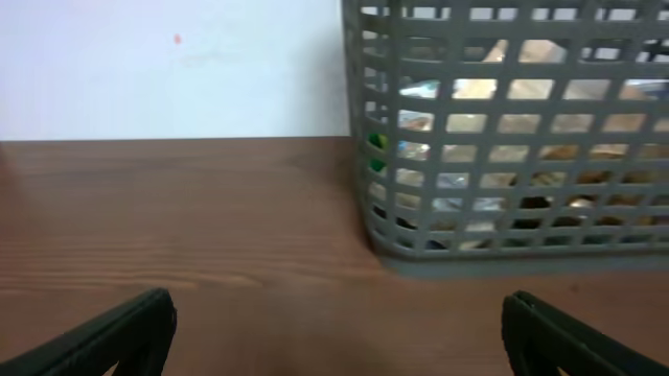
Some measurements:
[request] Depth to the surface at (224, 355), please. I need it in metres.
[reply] Approximately 0.261 metres.
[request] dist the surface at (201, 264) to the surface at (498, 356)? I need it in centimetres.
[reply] Somewhere around 28.2 centimetres.
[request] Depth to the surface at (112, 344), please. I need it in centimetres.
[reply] 7.3 centimetres, roughly.
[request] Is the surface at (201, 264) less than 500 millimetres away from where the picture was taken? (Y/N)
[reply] Y
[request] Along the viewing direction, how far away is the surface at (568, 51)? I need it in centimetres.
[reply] Around 19.7 centimetres.
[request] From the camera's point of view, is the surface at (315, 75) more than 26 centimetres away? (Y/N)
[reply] Y
